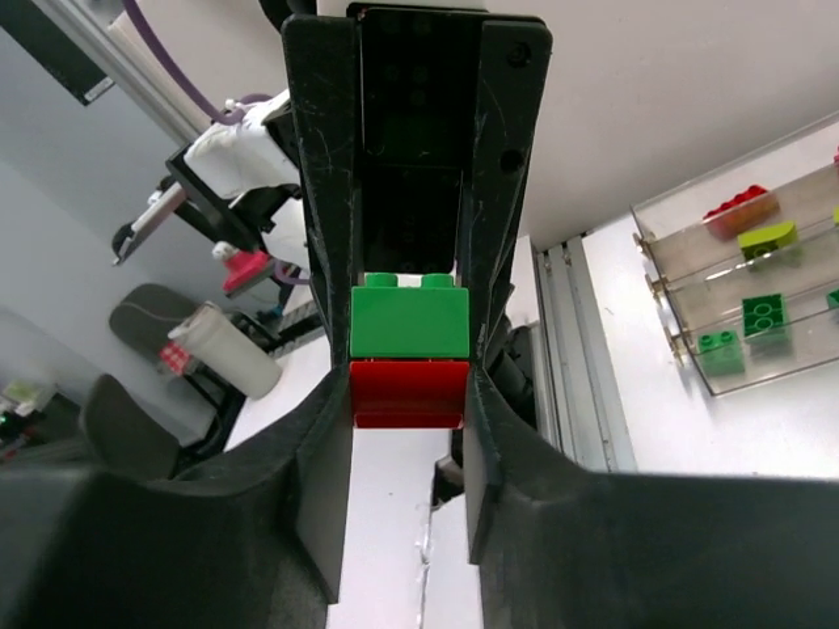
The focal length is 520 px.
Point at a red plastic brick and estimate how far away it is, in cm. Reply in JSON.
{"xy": [397, 393], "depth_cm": 13.7}
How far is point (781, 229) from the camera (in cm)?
48.0
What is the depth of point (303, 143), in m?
0.164
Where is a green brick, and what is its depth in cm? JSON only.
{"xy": [400, 321], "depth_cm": 13.8}
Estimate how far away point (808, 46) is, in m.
0.584
